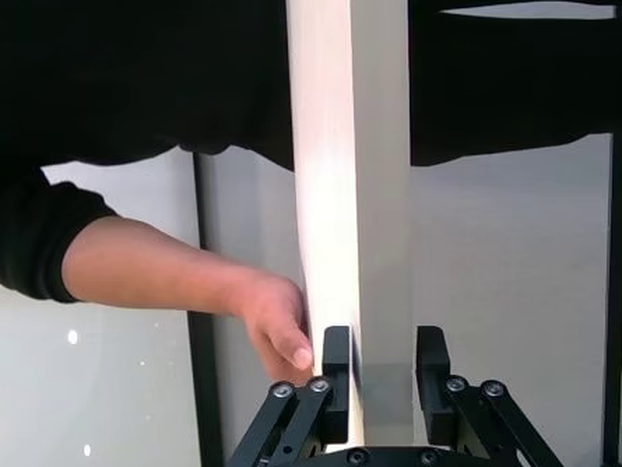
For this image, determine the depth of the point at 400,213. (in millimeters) 146
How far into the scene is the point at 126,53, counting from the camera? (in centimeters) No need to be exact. 53
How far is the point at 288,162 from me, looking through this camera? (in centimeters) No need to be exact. 70
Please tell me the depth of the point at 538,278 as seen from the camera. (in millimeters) 1304
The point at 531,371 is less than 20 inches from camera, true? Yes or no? no
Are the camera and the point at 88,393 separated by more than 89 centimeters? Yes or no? yes
